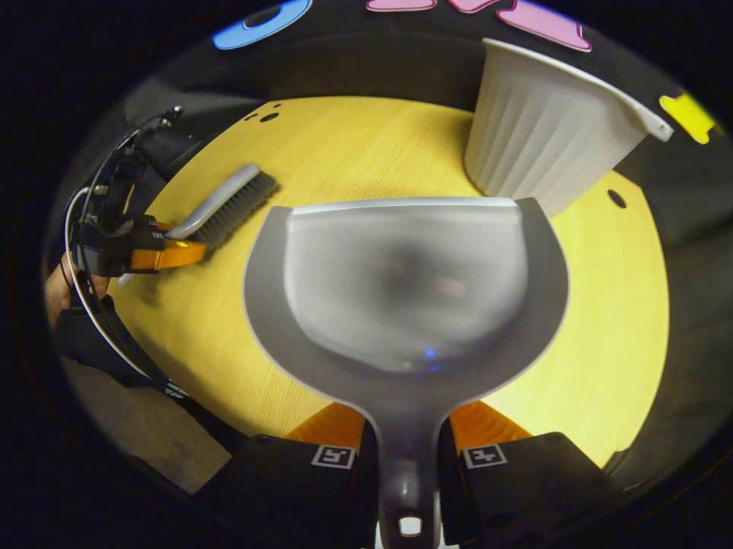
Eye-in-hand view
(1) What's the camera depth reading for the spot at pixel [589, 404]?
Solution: 0.159 m.
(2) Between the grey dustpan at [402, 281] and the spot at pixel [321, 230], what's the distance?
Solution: 0.076 m.
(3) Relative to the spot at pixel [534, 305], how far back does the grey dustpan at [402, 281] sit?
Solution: 0.037 m.
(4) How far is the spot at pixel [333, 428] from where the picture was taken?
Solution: 0.089 m.
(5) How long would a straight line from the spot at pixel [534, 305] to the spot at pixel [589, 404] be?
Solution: 0.231 m.
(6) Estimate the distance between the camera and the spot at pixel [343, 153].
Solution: 0.351 m.
